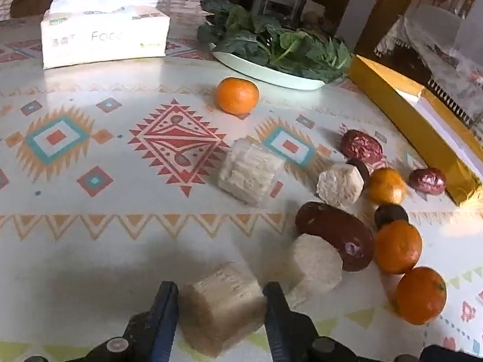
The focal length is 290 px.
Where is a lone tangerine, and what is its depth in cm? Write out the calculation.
Position in the image: (237, 95)
Edge pixels: (214, 89), (257, 103)
Size in pixels = sqrt((257 - 214)^2 + (103 - 89)^2) = 45 px
Physical size ≈ 3.7 cm
Depth = focal length * physical size / size in pixels = 290 * 3.7 / 45 = 23.8 cm
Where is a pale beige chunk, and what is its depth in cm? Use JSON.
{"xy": [221, 312], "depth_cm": 9.7}
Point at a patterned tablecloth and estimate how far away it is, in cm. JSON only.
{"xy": [34, 237], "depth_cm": 12.7}
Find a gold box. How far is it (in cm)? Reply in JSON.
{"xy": [432, 129], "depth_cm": 27.3}
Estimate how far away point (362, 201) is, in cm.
20.6
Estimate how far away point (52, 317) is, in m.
0.106
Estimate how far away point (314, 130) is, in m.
0.257
